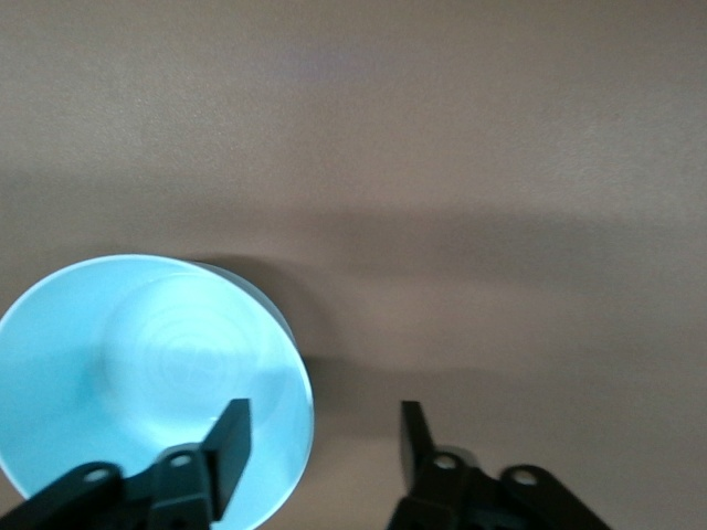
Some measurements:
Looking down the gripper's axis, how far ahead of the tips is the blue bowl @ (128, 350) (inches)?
Looks like 1.0 in.
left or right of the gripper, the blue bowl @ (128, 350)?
Pretty sure it's left.
